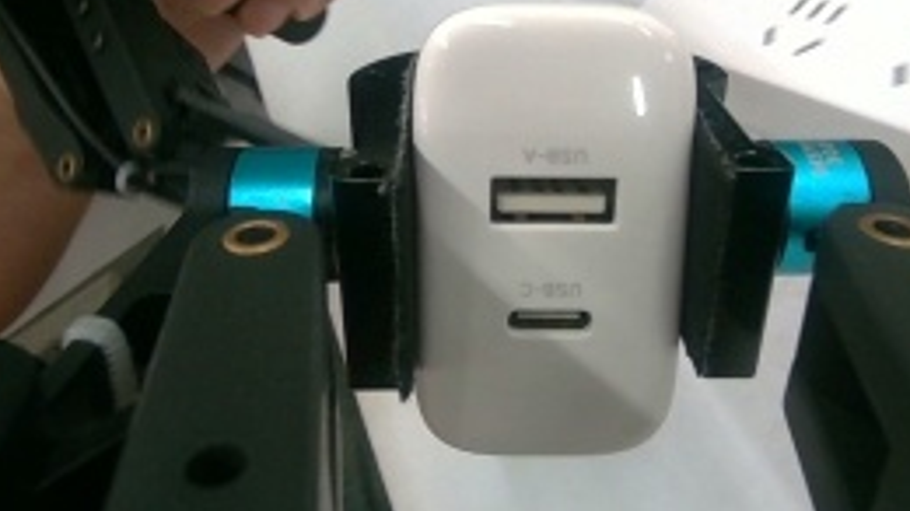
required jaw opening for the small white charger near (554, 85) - 3.4 centimeters
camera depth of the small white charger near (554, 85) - 9.5 centimeters
